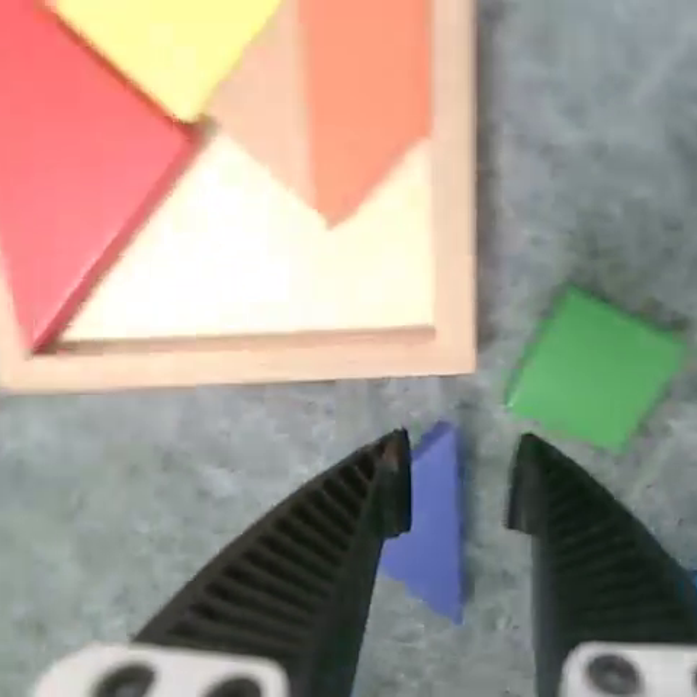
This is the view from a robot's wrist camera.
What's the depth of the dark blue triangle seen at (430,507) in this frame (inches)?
About 7.1in

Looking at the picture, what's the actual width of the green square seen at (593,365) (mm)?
About 36mm

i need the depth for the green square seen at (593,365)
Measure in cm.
About 16.5cm

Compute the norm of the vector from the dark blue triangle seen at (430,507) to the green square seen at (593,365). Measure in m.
About 0.059m

